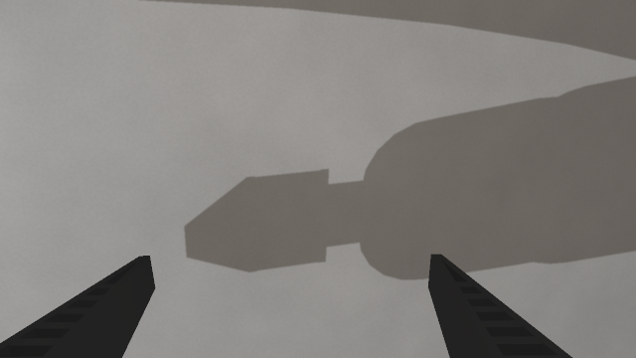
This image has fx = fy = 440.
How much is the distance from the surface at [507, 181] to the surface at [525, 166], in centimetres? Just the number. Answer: 0.9
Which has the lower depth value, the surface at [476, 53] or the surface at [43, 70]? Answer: surface at [43, 70]
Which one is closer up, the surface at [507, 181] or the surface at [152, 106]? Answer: surface at [152, 106]
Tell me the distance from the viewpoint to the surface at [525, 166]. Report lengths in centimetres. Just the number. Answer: 16.9
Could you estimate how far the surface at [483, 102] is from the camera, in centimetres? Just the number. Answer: 15.7
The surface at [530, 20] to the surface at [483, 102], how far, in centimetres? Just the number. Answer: 3.1
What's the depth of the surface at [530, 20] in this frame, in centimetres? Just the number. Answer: 15.2
